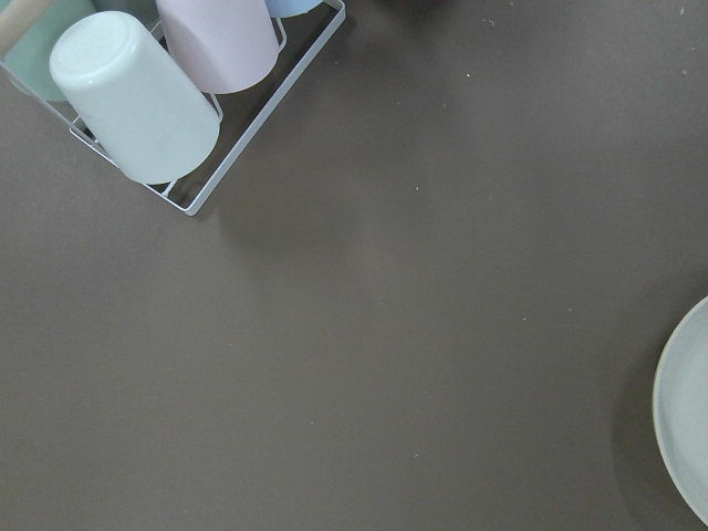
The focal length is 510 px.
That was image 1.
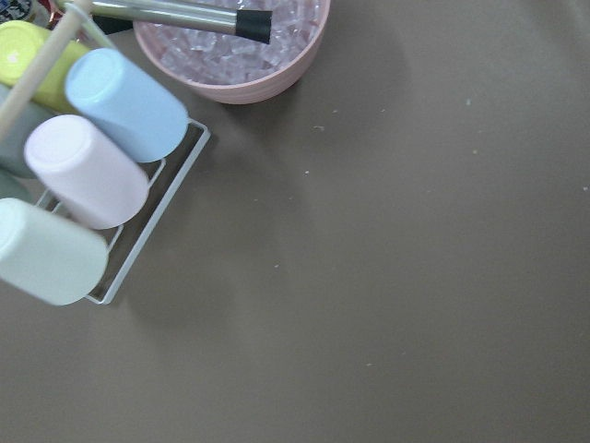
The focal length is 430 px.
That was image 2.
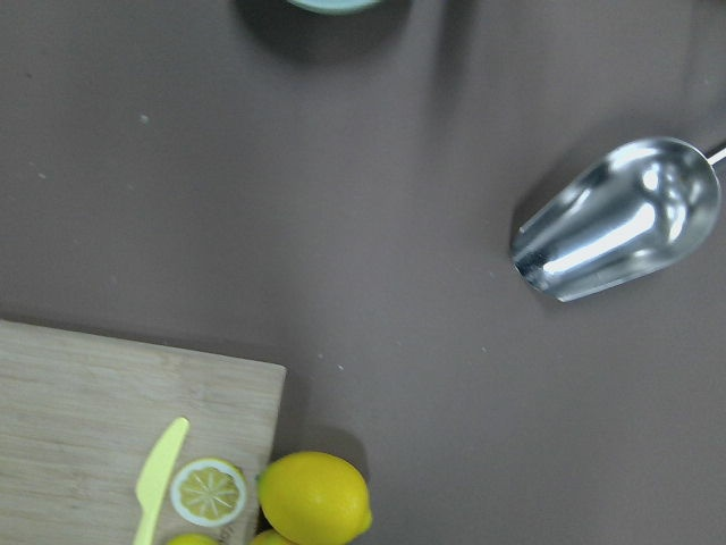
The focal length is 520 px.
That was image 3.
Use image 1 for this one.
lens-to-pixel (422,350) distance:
39.8cm.
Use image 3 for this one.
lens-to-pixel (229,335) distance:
42.2cm.
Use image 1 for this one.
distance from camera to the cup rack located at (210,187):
43.0cm.
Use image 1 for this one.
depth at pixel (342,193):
42.7cm.
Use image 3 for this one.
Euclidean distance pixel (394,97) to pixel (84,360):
31.2cm.
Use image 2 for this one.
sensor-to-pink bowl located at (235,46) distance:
49.0cm.
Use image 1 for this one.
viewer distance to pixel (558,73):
43.6cm.
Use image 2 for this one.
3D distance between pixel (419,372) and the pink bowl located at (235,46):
40.1cm.
